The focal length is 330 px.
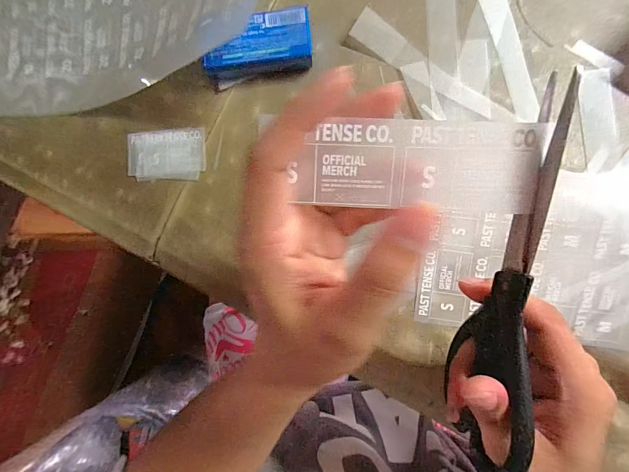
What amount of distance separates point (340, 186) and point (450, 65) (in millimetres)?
191

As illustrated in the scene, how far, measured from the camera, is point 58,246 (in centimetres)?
61.0

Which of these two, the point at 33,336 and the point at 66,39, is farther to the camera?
the point at 33,336

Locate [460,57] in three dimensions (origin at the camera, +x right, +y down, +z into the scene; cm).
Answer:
(11.8, -14.4, 26.2)

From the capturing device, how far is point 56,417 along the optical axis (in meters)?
0.747

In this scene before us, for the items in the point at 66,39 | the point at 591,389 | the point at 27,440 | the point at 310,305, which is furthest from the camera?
the point at 27,440

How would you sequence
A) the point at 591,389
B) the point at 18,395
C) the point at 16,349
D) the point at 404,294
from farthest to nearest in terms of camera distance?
the point at 18,395 → the point at 16,349 → the point at 404,294 → the point at 591,389

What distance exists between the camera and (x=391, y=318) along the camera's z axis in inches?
10.31

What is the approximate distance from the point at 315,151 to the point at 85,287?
77.2cm

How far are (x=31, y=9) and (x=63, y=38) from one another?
4.8cm

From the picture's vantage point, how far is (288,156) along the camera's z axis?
0.121 m

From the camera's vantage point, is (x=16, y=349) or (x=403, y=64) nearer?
(x=403, y=64)

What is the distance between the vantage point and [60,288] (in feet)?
2.089

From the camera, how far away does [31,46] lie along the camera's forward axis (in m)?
0.303

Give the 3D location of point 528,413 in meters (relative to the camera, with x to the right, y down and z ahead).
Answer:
(0.094, 0.078, 0.143)

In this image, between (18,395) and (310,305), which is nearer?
(310,305)

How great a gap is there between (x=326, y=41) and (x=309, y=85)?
40 millimetres

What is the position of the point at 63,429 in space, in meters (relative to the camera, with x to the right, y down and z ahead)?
(-0.481, 0.371, 0.622)

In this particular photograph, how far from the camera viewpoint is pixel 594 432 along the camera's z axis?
0.502 feet

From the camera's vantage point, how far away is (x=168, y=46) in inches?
10.55

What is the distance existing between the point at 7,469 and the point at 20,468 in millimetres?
22

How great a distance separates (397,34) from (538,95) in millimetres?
122

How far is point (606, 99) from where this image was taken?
253 mm
